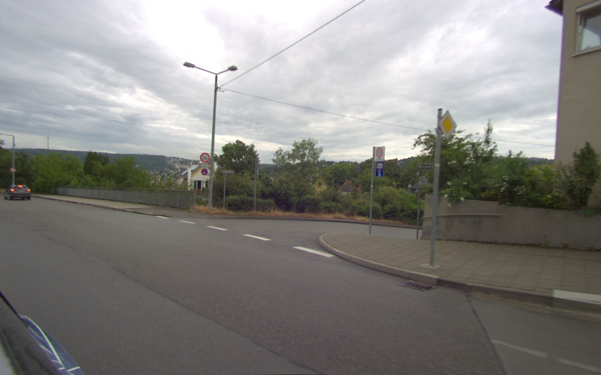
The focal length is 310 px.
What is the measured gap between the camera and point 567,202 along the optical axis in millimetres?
7961

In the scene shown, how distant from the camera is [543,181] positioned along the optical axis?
28.3ft

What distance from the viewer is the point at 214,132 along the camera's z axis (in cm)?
1919

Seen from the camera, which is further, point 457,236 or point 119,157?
point 119,157

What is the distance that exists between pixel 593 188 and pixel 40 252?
13.5 meters

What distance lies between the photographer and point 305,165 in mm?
52146

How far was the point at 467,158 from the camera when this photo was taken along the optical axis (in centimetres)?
1098

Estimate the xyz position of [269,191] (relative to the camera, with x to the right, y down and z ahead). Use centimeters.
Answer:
(-187, 34, 2216)

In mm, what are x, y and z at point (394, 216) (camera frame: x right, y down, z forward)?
(8183, 2425, 25911)

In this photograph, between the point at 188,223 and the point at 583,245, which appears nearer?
the point at 583,245

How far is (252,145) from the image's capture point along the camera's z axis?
154 feet

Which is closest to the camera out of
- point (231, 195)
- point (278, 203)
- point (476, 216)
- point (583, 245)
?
point (583, 245)

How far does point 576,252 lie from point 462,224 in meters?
2.67

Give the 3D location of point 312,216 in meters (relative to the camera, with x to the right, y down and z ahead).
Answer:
(1.19, 2.09, 22.01)

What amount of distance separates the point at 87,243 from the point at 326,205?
55.6 ft

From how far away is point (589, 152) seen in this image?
8.51m

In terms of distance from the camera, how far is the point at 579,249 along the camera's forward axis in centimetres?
747

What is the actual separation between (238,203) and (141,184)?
29635 mm

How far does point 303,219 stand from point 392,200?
9811mm

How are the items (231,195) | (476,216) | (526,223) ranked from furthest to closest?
(231,195) → (476,216) → (526,223)

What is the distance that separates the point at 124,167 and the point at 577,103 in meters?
51.2

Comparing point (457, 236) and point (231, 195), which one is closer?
point (457, 236)

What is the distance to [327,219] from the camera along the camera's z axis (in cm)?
2144
